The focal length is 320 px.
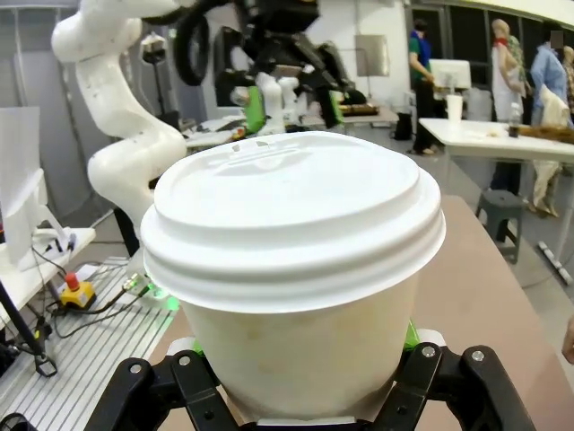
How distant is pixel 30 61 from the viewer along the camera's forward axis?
92.08 inches

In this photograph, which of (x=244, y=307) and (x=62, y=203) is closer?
(x=244, y=307)

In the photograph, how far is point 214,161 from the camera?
4.28 inches

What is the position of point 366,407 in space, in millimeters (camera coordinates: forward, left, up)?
(98, -27, -64)

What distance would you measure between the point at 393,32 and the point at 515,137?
16.158 ft

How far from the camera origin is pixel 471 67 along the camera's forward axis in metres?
5.084

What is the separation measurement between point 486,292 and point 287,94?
0.447 meters

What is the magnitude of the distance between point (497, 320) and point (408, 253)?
1.550ft

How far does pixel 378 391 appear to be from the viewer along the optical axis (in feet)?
0.319

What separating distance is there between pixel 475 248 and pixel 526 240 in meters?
2.119

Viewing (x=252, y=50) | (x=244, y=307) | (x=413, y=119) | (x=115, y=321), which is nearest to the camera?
(x=244, y=307)

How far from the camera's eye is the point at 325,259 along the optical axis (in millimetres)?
63

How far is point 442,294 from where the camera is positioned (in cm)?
49.1

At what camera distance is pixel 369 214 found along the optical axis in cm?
6.7

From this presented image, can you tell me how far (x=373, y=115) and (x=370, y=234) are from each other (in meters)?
2.116

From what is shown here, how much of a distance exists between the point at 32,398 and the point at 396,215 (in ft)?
2.711

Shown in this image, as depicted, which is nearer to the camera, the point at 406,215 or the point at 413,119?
the point at 406,215

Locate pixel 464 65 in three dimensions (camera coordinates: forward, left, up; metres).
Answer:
(4.078, -2.698, 2.376)

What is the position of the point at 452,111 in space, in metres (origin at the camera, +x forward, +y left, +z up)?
(1.671, -0.966, 0.643)

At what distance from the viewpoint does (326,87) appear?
13.07 inches

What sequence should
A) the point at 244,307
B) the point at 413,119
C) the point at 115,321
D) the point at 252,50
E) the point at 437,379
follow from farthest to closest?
the point at 413,119, the point at 115,321, the point at 252,50, the point at 437,379, the point at 244,307

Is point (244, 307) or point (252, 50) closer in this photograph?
point (244, 307)

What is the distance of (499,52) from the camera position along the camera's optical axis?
215.1cm
